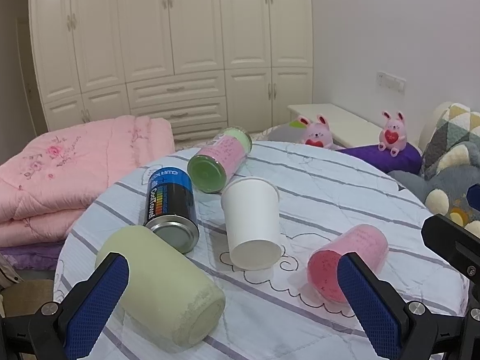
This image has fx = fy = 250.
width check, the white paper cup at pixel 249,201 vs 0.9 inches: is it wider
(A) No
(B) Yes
B
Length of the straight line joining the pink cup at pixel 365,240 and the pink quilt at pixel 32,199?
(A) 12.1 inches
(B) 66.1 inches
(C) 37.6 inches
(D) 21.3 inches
C
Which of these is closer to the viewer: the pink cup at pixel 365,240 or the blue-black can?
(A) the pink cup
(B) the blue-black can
A
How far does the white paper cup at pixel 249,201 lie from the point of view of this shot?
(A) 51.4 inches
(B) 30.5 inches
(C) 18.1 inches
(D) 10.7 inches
D
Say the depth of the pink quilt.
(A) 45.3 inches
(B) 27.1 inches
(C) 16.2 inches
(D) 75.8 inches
B
